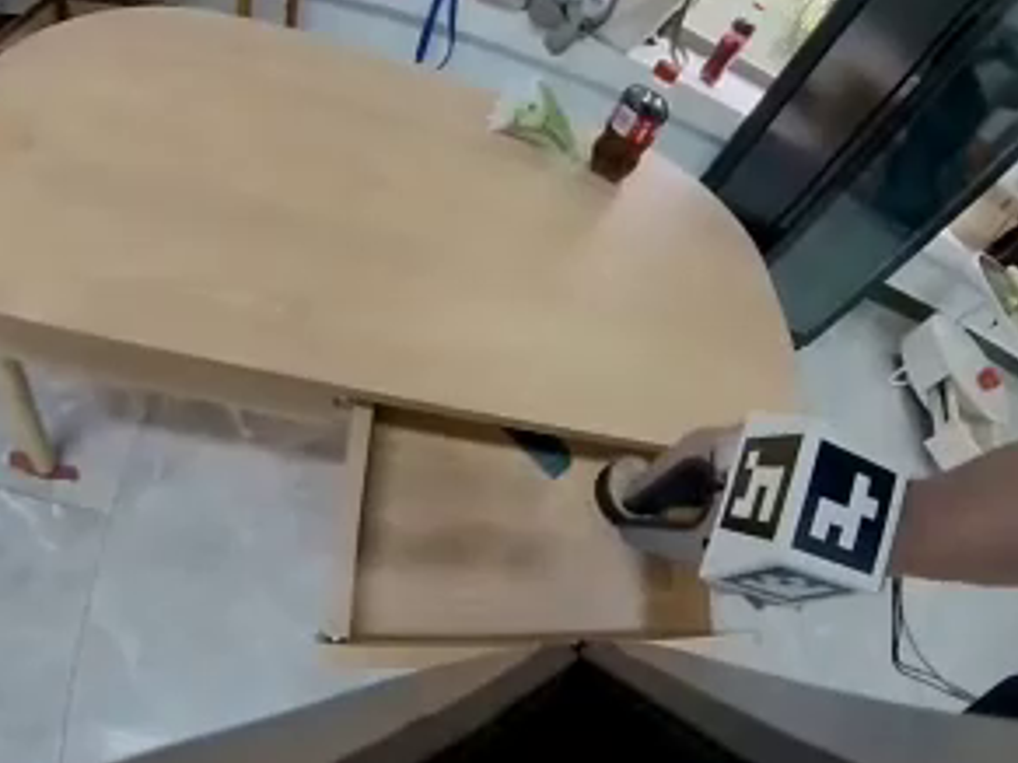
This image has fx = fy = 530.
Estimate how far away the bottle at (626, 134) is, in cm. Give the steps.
Physical span ≈ 12.4 cm
Edges: (603, 177), (653, 88)
Span in the image = √((653 − 603)² + (177 − 88)²) = 102 px
Distance from the camera = focal length × physical span / span in the image = 530 × 12.4 / 102 = 64.4 cm
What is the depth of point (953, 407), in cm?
141.5
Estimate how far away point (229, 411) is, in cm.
74.8
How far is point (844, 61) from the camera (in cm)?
85.1
